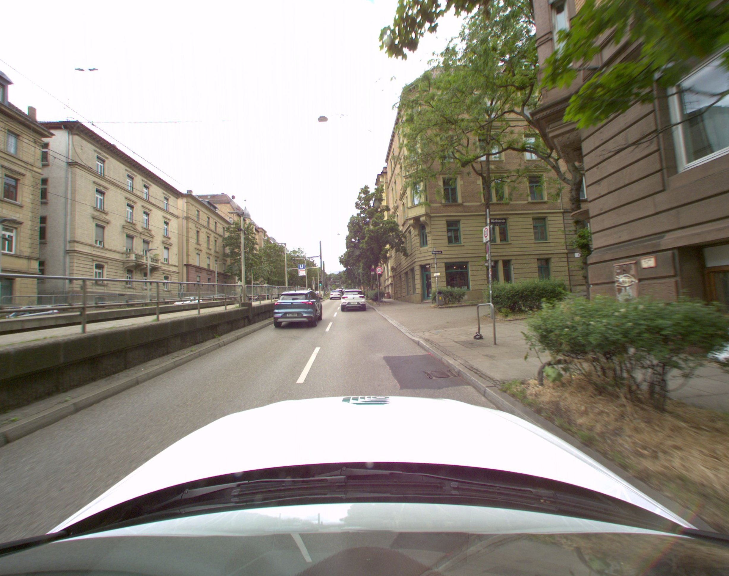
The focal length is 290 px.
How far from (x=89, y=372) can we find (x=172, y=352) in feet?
6.84

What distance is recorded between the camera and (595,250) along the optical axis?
6704 millimetres

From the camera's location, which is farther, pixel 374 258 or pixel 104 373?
pixel 374 258

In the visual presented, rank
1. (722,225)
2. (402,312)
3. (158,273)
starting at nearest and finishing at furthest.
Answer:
(722,225) < (402,312) < (158,273)

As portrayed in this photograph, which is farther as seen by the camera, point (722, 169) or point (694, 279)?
point (694, 279)

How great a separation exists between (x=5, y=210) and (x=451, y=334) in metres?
29.6

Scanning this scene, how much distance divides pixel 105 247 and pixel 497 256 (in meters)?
35.4

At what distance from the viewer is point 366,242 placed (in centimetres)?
2317

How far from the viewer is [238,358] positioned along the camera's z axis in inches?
258

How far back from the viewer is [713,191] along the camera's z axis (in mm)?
4519

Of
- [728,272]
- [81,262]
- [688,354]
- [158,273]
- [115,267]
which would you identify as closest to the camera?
[688,354]

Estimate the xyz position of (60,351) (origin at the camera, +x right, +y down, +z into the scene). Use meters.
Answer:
(-4.27, 0.87, 4.02)

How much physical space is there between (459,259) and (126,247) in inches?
1313

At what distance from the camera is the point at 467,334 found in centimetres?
801

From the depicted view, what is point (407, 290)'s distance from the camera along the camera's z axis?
28.8m

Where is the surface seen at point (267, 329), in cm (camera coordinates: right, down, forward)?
(-396, 165, 1173)

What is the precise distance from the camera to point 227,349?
7.77m

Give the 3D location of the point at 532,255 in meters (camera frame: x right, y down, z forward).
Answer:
(13.45, -2.57, 23.22)

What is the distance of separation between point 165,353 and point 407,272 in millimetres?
23755

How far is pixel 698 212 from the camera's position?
471 cm

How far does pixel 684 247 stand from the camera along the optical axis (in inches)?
199

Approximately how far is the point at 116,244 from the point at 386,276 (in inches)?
1243

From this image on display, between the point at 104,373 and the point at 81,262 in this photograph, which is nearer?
the point at 104,373
